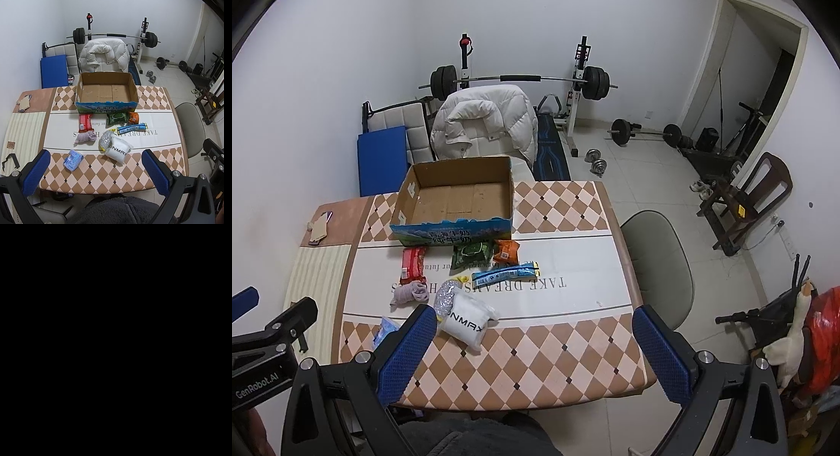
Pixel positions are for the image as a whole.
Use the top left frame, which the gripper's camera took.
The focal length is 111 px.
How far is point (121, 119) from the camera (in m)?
0.568
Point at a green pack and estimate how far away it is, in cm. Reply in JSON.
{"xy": [116, 118], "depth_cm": 56.9}
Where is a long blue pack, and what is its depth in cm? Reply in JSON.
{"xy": [132, 128], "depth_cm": 54.9}
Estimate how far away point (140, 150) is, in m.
0.496
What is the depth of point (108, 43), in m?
0.967
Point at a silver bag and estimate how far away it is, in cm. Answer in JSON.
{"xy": [105, 140], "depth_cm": 52.1}
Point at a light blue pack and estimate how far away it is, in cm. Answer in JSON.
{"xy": [72, 159], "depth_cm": 46.4}
